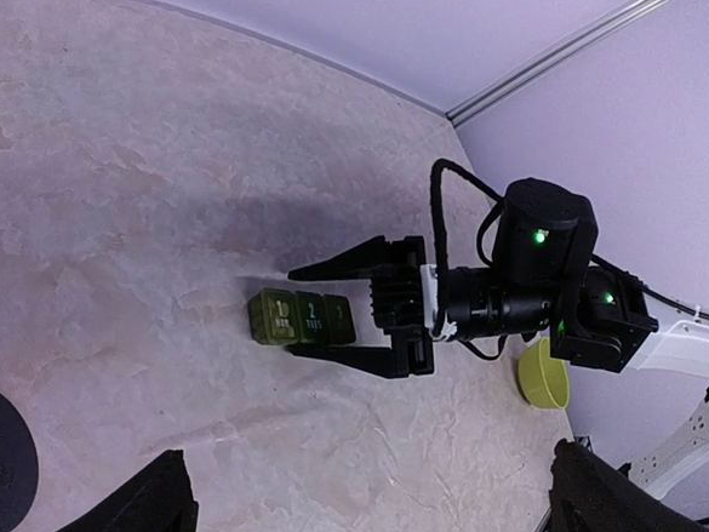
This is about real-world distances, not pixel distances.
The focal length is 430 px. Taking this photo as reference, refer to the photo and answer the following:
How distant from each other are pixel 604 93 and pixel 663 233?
0.292 meters

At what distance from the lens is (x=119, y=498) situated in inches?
2.69

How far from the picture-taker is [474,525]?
0.393 metres

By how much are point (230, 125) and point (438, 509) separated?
1.366ft

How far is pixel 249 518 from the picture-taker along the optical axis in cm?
24.2

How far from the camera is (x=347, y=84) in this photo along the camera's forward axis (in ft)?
1.862

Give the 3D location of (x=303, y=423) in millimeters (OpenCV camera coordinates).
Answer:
(-39, 118, 306)

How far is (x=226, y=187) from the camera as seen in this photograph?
0.343m

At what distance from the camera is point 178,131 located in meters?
0.327

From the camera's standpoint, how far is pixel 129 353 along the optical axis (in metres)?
0.234

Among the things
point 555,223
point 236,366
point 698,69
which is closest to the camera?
point 555,223

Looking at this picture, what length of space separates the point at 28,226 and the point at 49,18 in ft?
0.656

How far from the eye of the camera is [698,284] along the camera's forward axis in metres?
0.597

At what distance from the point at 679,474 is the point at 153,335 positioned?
65.6 centimetres

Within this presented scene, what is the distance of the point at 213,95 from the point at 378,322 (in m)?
0.281

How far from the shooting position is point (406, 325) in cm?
23.5

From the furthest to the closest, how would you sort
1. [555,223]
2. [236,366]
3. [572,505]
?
[236,366] → [555,223] → [572,505]

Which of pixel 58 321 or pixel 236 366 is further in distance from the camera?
pixel 236 366

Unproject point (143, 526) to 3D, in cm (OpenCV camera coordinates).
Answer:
(-4.4, 5.4, 7.0)

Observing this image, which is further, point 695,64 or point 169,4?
point 695,64

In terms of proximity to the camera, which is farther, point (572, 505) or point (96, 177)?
point (96, 177)

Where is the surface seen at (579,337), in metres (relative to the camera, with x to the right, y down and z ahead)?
(0.164, 0.052, 0.280)

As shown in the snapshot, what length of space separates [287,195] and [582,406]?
72.1 cm
